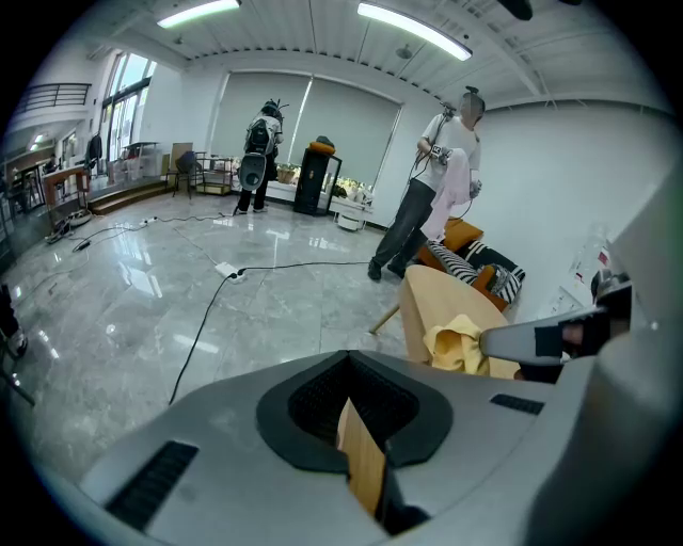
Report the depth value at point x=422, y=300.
0.45 m
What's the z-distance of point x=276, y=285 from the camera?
0.97 m
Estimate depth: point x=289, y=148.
2.45 m
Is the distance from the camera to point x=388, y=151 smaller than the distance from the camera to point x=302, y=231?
no
